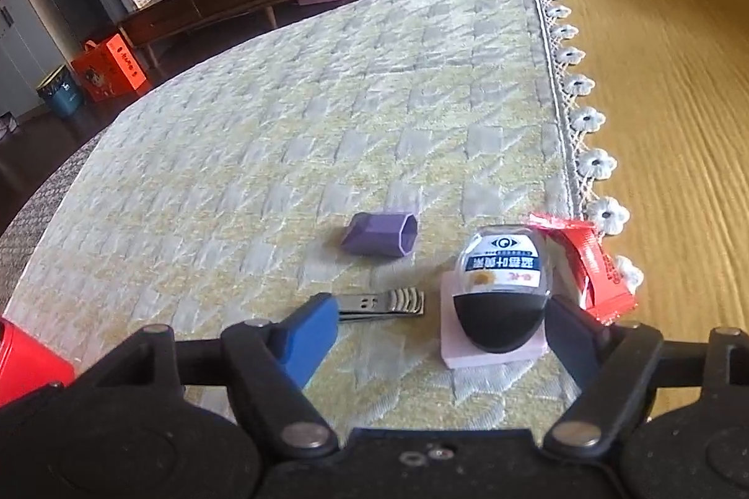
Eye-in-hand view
Between the red packet located at (598,279) and the purple block located at (375,234), which has the smaller pixel column number, counting from the image's left edge: the purple block located at (375,234) or the red packet located at (598,279)?
the purple block
Moving leftward in the image from the red packet located at (598,279), is the gripper heading away from or toward the purple block located at (375,234)?
toward
